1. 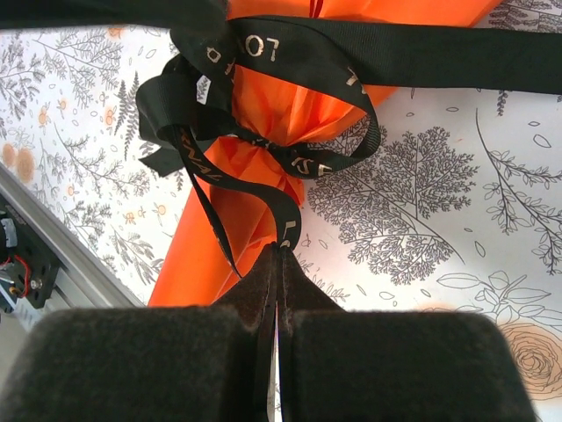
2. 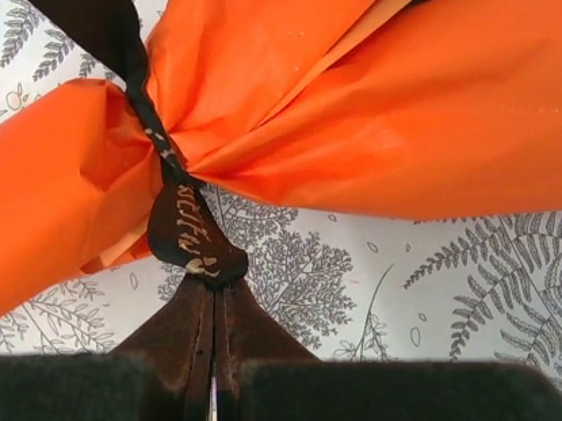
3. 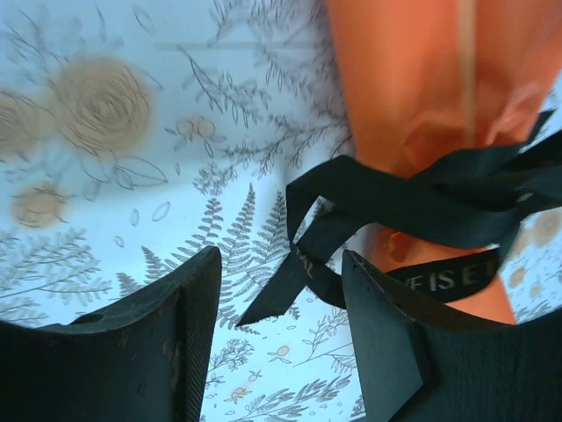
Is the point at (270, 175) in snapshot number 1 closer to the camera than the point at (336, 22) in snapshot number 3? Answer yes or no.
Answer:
No
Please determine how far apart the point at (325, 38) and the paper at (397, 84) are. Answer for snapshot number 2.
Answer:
3.0cm
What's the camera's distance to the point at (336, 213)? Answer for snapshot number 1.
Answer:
21.7cm
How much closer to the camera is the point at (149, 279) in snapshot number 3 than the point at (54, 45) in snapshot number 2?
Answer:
3.3cm
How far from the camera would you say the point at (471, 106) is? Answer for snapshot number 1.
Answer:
17.8cm
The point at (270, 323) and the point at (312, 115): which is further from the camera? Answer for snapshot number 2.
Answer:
The point at (312, 115)
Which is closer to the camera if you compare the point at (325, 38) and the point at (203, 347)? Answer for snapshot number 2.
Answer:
The point at (203, 347)
